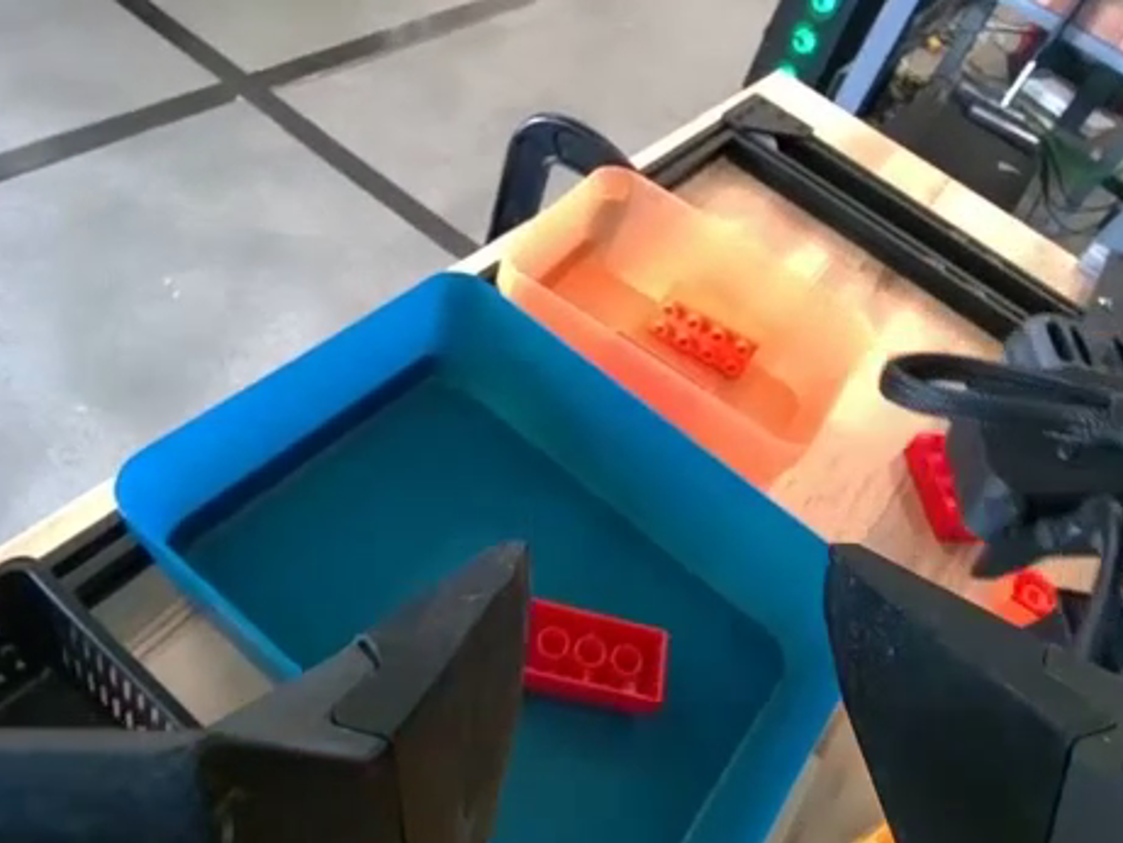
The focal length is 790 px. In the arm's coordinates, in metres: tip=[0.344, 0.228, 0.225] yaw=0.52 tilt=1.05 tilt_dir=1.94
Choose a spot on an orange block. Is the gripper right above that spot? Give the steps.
Orange block: pixel (702, 342)
Going straight down, the gripper lands: below the picture
Gap right in the picture ≈ 0.099 m
Gap up in the picture ≈ 0.303 m
Picture right, in the arm's axes = (cos(yaw), sin(yaw)) = (cos(0.52), sin(0.52)) = (0.868, 0.497)
Picture up, in the arm's axes = (-sin(yaw), cos(yaw)) = (-0.497, 0.868)
Move = gap right * picture right + gap up * picture up = 0.099 * (0.868, 0.497) + 0.303 * (-0.497, 0.868) = (-0.065, 0.312) m
Goal = tip + move = (0.344, 0.228) + (-0.065, 0.312) = (0.279, 0.540) m
Distance to move = sqrt((-0.065)^2 + 0.312^2) = 0.319 m
Lined up (within 0.02 m)? 0.319 >= 0.02, so no
